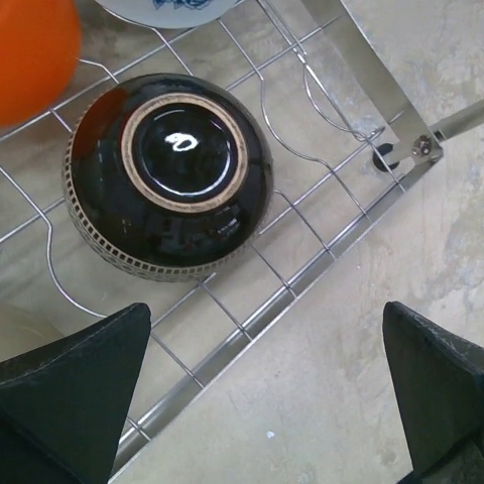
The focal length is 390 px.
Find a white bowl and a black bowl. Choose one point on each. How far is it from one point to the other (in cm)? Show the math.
White bowl: pixel (151, 17), depth ≈ 21.5 cm
Black bowl: pixel (168, 173), depth ≈ 16.5 cm
Gap across the image ≈ 9.9 cm
Depth gap = 21.5 - 16.5 = 5.0 cm
Straight-line distance = sqrt(gap across the image^2 + depth gap^2) = sqrt(9.9^2 + 5.0^2) = 11.1 cm
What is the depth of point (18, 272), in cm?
23.6
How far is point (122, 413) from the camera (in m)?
0.122
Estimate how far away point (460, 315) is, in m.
0.359
